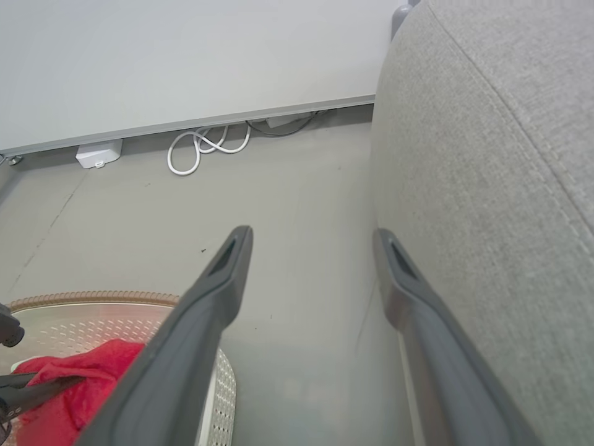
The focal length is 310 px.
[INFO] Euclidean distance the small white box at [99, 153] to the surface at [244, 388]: 64.2 cm
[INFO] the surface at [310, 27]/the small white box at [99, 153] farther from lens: The small white box at [99, 153]
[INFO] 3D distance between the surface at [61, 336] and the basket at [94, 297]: 11.0 cm
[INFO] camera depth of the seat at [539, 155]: 11.7 cm
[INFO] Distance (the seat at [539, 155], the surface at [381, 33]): 51.7 cm
